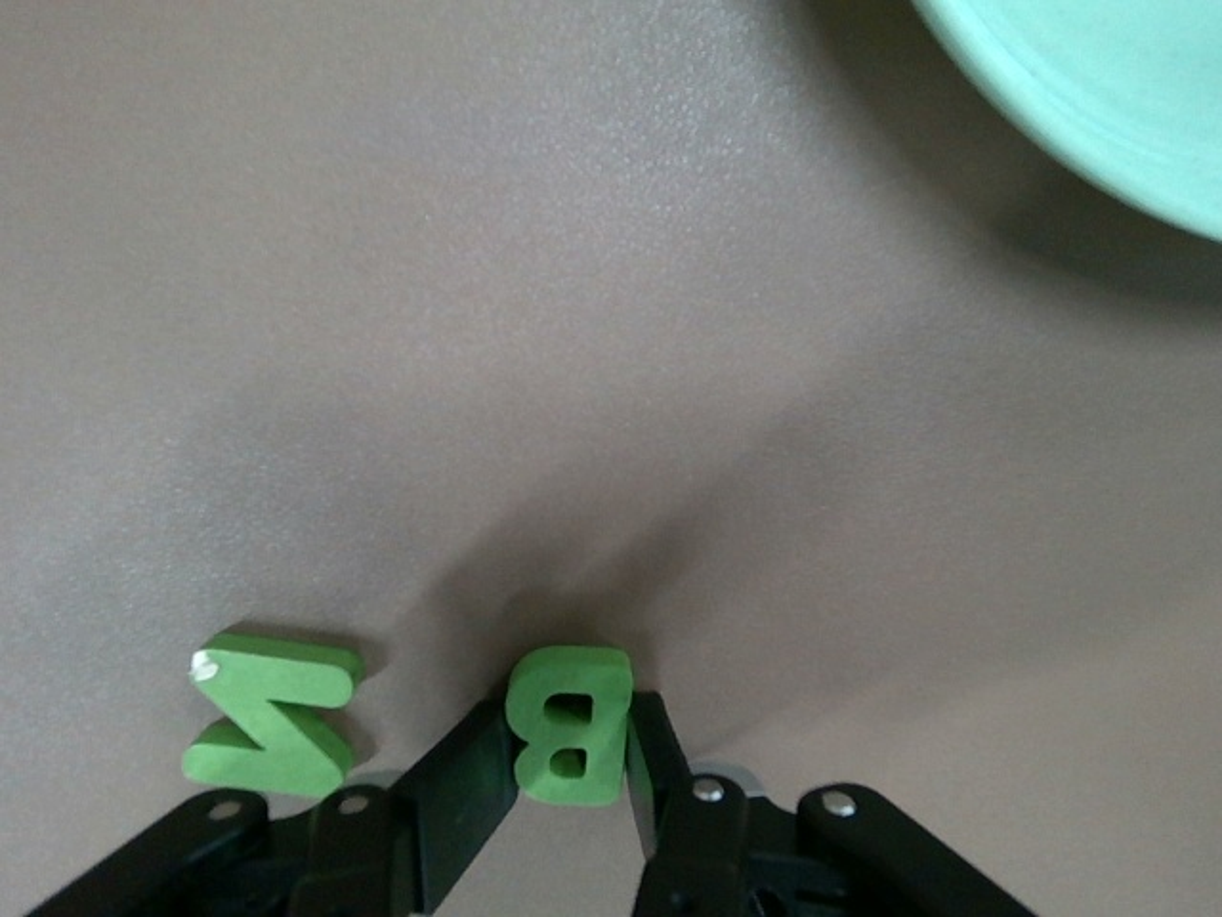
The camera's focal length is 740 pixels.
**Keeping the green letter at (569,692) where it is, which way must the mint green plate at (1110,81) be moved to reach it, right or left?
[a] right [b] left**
b

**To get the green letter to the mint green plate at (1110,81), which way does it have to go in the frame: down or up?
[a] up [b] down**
a

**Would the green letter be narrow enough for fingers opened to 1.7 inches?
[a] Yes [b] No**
a

